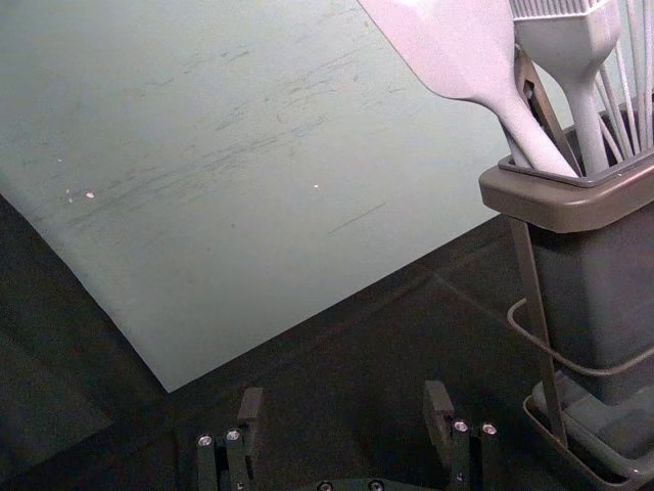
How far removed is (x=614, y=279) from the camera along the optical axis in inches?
6.41

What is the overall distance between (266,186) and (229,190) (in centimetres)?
6.1

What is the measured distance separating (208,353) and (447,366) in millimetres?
526

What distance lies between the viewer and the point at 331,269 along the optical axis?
76.0cm

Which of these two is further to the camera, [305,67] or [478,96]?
[305,67]

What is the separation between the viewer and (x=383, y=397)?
31.3cm

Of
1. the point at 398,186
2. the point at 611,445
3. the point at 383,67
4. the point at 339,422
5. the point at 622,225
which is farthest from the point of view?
the point at 398,186

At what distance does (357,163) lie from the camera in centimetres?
71.6

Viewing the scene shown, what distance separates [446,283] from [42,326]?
0.537 metres

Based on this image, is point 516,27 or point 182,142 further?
point 182,142

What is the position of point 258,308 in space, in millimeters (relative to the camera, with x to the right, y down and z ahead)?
(-129, 126, 734)

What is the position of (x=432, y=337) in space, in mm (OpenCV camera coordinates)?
(90, 84, 346)

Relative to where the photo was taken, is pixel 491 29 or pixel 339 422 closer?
pixel 491 29

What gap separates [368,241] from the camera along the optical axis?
0.770m

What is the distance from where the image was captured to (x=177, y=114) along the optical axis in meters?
0.600

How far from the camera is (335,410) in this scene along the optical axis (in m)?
0.318

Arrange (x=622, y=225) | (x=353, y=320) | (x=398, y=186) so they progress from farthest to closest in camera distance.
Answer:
(x=398, y=186)
(x=353, y=320)
(x=622, y=225)

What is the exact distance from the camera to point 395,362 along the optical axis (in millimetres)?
338

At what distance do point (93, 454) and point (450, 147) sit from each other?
0.709 meters

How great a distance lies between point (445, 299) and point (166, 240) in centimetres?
46.2

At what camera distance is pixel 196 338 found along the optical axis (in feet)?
2.334

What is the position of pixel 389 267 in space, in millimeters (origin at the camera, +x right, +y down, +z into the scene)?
(122, 56, 802)

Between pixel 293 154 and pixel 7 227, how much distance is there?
41.4cm
